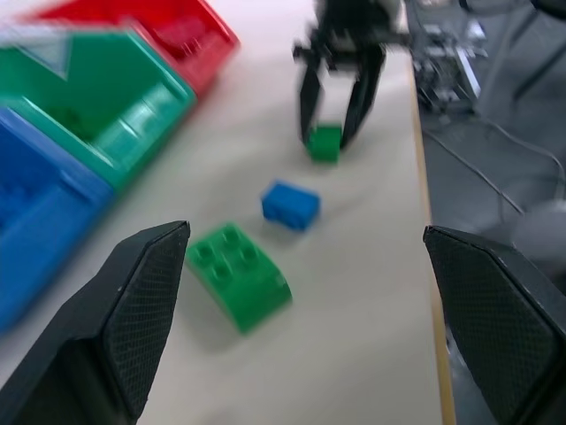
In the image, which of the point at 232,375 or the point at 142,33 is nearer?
the point at 232,375

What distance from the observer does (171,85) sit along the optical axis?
27.5 centimetres

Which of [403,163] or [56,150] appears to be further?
[403,163]

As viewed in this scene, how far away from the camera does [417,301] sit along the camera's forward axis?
167 millimetres

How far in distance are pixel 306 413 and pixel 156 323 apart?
3.47 inches

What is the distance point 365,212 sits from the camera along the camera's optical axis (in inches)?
8.53

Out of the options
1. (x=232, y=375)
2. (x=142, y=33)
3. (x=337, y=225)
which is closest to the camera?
(x=232, y=375)

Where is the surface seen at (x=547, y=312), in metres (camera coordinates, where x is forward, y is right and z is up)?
(0.060, 0.046, -0.017)

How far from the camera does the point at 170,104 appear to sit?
26.8 centimetres

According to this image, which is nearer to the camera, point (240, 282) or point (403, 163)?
point (240, 282)

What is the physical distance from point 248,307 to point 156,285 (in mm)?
93

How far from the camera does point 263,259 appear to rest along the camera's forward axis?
17.5cm

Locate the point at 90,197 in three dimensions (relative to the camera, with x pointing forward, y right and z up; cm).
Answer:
(19.2, -10.7, 0.9)

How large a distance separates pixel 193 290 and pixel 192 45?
24.2cm

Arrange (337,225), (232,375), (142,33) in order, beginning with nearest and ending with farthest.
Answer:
(232,375)
(337,225)
(142,33)

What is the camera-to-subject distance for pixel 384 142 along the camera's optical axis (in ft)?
0.88

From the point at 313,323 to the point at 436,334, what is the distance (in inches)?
2.18

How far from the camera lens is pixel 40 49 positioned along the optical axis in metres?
0.28

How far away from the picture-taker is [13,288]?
0.508ft

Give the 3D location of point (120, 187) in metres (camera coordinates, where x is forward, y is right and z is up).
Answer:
(0.215, -0.100, 0.016)

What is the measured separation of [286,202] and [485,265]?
14.7 centimetres

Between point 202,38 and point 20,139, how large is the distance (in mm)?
220

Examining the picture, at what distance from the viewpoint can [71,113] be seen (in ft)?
1.01
